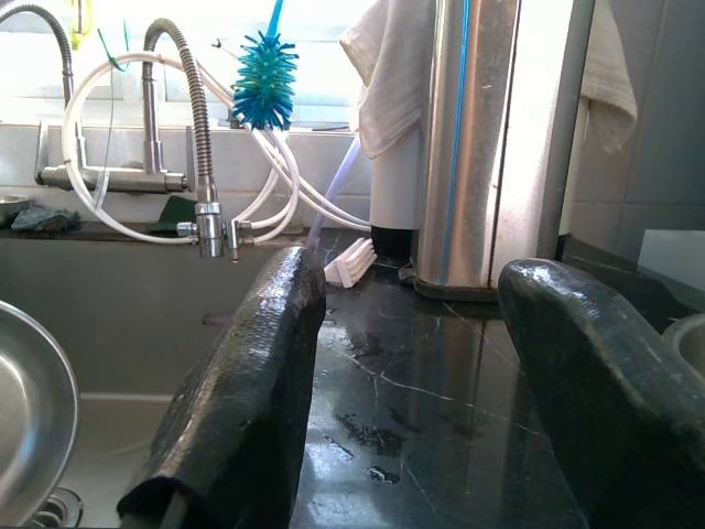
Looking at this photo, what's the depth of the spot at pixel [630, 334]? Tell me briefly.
Somewhere near 6.3cm.
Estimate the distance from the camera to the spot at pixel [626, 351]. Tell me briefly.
About 6.1cm from the camera.
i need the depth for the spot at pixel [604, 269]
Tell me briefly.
About 46.0cm.
